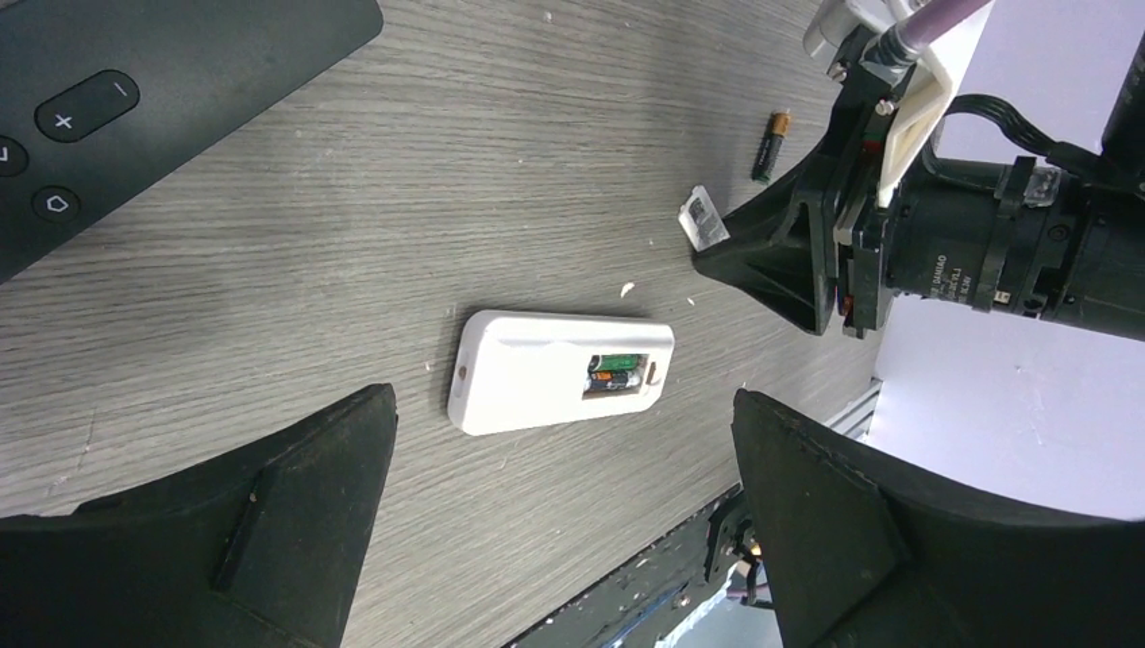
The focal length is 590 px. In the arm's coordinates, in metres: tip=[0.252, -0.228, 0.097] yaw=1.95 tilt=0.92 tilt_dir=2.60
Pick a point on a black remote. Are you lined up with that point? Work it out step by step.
Black remote: at (137, 77)
Going straight down, the gripper lands at: (389, 318)
Gap right in the image ≈ -0.060 m
Gap up in the image ≈ 0.076 m
Image right, in the arm's axes = (cos(yaw), sin(yaw)) = (cos(1.95), sin(1.95)) = (-0.370, 0.929)
Image up, in the arm's axes = (-sin(yaw), cos(yaw)) = (-0.929, -0.370)
Move = gap right * image right + gap up * image up = -0.060 * (-0.370, 0.929) + 0.076 * (-0.929, -0.370) = (-0.048, -0.084) m
New position = tip + move = (0.252, -0.228) + (-0.048, -0.084) = (0.204, -0.312) m
Length of the move = sqrt((-0.048)^2 + (-0.084)^2) = 0.097 m
Lined up (within 0.02 m)? 0.097 >= 0.02, so no
